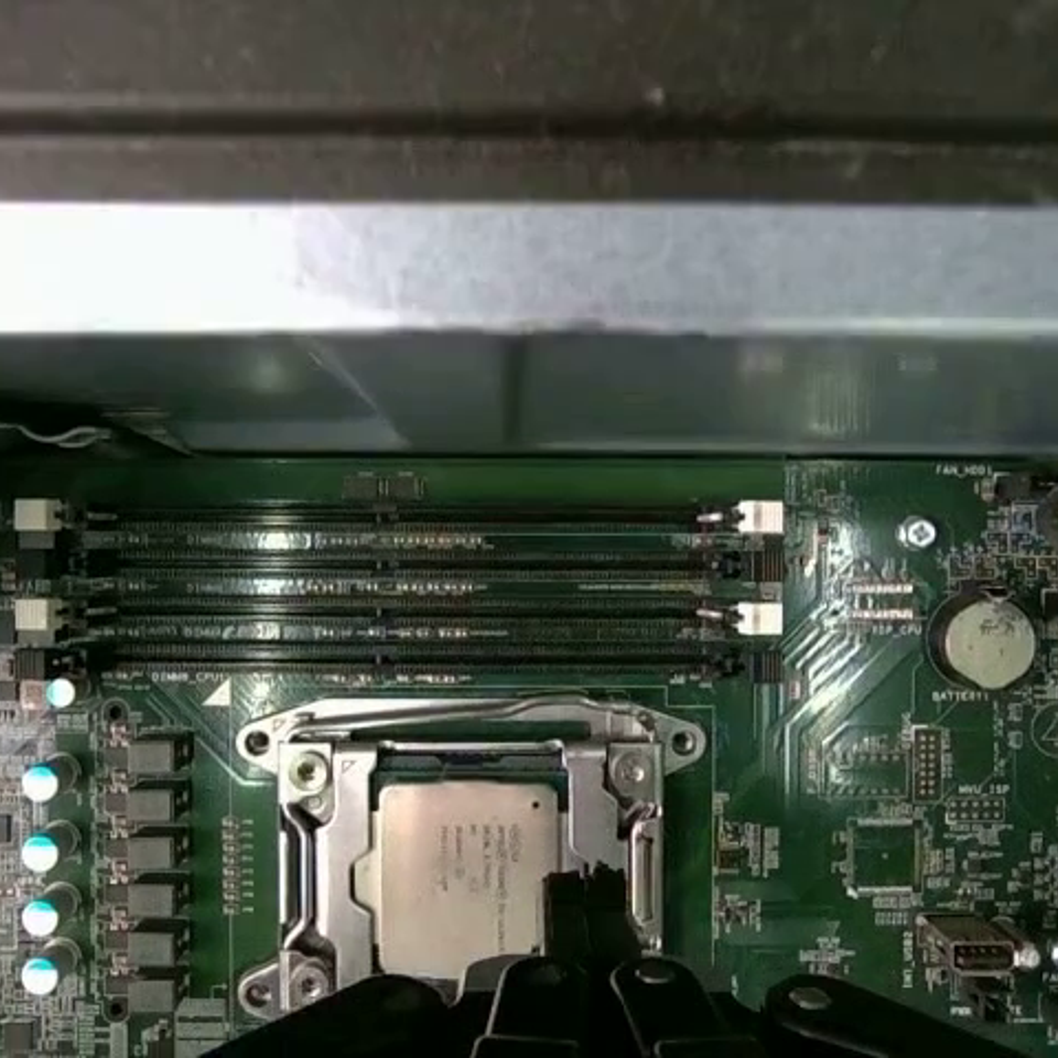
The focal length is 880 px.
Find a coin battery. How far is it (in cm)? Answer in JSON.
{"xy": [981, 642], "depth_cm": 18.8}
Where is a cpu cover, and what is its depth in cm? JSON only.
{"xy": [325, 871], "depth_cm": 18.7}
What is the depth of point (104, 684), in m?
0.193
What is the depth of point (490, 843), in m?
0.185
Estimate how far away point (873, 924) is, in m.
0.194
